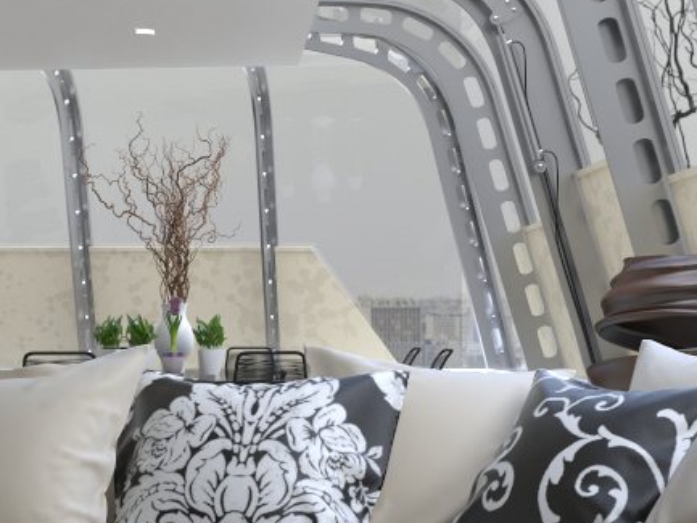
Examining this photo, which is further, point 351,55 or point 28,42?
point 351,55

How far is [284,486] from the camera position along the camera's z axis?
2.63 metres

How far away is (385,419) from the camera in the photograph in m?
2.83

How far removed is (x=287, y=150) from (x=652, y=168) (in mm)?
5204

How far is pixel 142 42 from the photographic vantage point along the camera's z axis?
9.42 meters

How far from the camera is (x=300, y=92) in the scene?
11.3 metres

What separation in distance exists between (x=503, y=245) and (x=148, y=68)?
3.39 m

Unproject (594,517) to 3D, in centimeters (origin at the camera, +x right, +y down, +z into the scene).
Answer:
(42, 44, 243)

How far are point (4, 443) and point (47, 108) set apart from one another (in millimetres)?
9346

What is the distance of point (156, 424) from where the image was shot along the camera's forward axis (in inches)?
110

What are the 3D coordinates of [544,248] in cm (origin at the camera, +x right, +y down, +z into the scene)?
(128, -8, 925)

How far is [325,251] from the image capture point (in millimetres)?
11662

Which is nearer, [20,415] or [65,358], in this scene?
[20,415]

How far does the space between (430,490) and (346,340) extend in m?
8.96

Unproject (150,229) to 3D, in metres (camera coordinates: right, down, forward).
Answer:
(-1.61, -0.26, 11.83)

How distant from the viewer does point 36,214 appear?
11951mm

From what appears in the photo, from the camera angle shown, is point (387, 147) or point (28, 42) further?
point (387, 147)

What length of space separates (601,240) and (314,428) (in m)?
5.44

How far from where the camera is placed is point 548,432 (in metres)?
2.61

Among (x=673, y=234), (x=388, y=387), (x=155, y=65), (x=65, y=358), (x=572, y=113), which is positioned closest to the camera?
(x=388, y=387)

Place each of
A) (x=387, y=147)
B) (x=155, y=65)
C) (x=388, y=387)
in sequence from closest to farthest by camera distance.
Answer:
(x=388, y=387) → (x=155, y=65) → (x=387, y=147)

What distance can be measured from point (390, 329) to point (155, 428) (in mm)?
8977

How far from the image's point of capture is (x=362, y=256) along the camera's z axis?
11.6 m
